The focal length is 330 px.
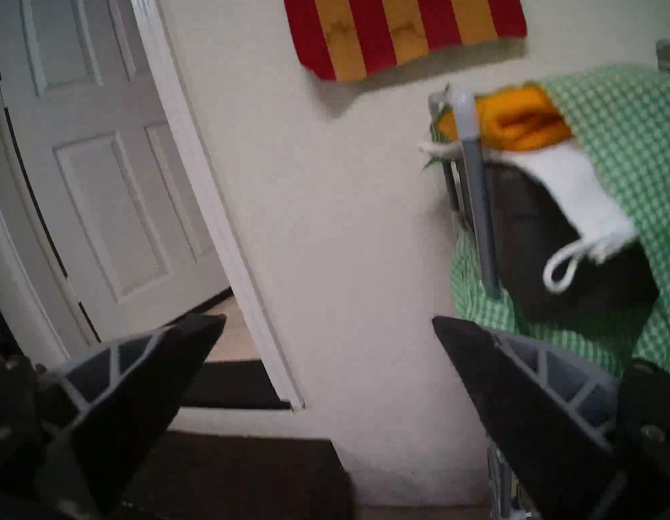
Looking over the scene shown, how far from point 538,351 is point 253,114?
577mm

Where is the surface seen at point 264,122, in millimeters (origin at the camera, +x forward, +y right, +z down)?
(547, -123, -239)

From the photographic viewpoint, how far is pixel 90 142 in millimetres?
1043

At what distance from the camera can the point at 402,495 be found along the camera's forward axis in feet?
2.883

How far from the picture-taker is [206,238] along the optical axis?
1.397 m

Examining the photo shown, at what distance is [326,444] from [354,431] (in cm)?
8.4

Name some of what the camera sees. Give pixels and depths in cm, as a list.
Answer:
- folded orange cloth (519,122): 18.5 cm
- white drawstring bag (571,192): 16.2 cm

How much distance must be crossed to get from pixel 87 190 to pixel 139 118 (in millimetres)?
350

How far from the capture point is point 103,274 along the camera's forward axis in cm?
110.7

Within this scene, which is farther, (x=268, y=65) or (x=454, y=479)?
(x=454, y=479)

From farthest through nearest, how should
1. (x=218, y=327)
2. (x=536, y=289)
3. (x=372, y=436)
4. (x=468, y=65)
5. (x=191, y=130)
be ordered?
(x=372, y=436)
(x=191, y=130)
(x=468, y=65)
(x=536, y=289)
(x=218, y=327)

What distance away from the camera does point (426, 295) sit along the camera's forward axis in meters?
0.609

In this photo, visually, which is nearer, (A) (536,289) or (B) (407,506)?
(A) (536,289)

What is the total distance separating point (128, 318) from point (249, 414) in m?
0.666

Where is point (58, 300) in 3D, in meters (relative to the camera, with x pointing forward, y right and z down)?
(0.998, -0.946, 0.152)

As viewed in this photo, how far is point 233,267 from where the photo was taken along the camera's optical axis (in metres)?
0.670

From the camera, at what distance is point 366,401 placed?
2.454 ft

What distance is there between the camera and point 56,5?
860mm
